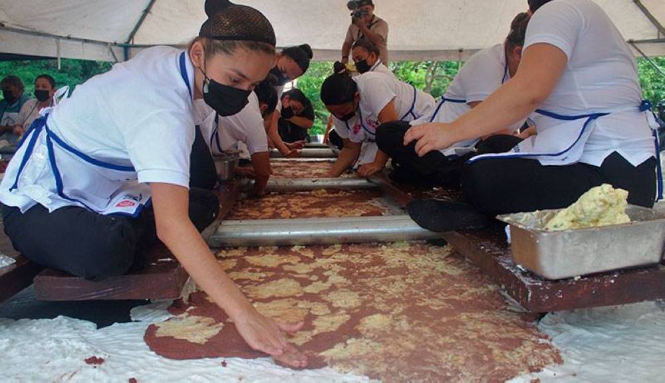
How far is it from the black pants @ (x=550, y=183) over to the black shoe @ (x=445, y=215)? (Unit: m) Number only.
0.38
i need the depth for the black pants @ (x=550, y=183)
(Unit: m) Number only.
1.90
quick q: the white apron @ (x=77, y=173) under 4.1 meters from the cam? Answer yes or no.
yes
